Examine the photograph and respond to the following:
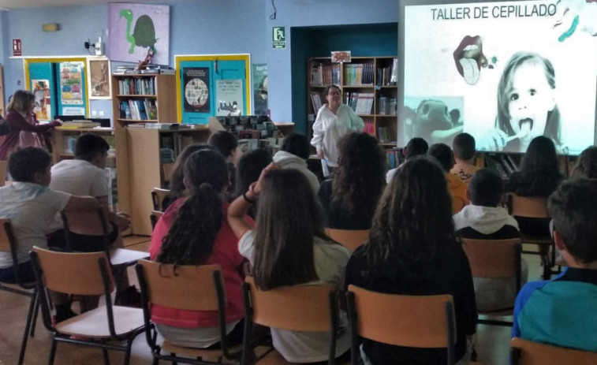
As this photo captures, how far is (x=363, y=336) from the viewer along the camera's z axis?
6.51ft

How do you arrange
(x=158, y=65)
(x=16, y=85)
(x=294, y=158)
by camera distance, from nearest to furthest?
(x=294, y=158) < (x=158, y=65) < (x=16, y=85)

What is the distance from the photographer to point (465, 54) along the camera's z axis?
20.9ft

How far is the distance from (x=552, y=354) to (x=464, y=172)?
2.86 meters

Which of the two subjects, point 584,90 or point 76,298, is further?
point 584,90

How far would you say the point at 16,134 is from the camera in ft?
20.9

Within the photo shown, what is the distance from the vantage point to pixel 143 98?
9.80m

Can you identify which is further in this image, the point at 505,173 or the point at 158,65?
the point at 158,65

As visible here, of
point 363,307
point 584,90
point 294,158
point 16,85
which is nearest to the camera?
point 363,307

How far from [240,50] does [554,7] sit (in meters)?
4.79

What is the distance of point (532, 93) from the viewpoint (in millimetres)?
6160

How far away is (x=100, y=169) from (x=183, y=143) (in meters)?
2.30

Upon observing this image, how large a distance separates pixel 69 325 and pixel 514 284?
2051 mm

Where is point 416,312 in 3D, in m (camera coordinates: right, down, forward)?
(0.37, 0.40, 1.86)

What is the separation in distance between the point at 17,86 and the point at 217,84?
4.44 meters

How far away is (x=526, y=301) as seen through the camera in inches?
68.5

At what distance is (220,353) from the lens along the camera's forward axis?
7.78ft

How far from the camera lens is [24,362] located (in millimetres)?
3256

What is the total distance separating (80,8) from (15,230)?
836 centimetres

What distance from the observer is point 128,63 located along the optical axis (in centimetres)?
1014

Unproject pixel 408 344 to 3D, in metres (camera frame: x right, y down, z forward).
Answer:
(0.35, 0.52, 1.90)

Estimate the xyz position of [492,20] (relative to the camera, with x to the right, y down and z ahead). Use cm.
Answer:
(201, -167, 618)

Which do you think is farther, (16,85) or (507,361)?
(16,85)
